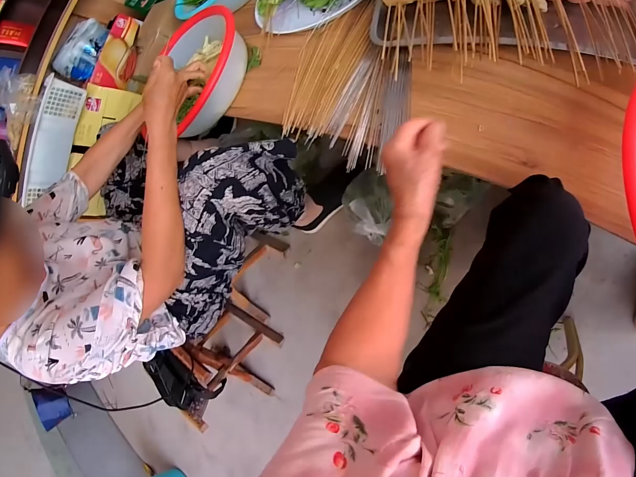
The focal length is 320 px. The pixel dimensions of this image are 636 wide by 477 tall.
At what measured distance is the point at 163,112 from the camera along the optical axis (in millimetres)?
434

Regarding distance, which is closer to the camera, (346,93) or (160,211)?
(160,211)

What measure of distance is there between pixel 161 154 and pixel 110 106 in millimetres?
795

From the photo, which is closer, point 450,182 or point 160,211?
point 160,211

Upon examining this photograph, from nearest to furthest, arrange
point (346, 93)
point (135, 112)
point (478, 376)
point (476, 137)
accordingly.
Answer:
point (478, 376), point (476, 137), point (346, 93), point (135, 112)

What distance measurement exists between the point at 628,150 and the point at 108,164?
3.062 feet

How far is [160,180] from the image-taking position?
449mm

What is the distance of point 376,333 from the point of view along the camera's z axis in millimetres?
326

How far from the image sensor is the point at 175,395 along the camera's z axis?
778 mm

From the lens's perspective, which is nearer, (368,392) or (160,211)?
(368,392)

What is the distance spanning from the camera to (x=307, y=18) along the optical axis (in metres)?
0.596

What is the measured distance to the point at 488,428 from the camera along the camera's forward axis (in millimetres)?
216

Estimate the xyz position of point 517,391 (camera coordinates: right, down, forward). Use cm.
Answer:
(18.9, 14.9, 24.5)

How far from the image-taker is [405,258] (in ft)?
1.087

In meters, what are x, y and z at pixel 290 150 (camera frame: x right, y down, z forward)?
(-0.050, -0.150, 0.540)

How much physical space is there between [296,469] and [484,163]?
1.461ft

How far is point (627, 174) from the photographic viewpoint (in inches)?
8.68

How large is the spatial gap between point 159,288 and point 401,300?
369 mm

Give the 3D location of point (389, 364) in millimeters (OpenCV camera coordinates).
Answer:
(74, 135, 323)

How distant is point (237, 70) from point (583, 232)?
706 millimetres

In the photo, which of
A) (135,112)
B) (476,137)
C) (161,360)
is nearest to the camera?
(476,137)

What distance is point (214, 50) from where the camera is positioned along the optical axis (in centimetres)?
72.6

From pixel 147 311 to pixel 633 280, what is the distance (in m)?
0.992
